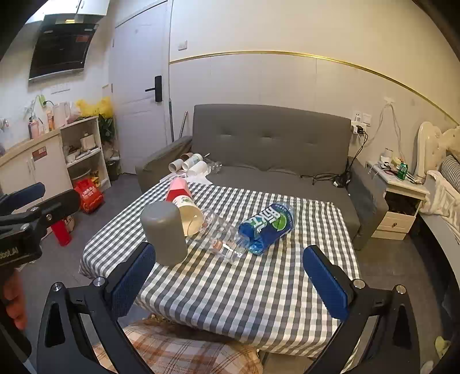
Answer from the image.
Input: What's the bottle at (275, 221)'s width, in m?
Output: Approx. 0.058m
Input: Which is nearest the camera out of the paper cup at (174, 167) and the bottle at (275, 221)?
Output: The bottle
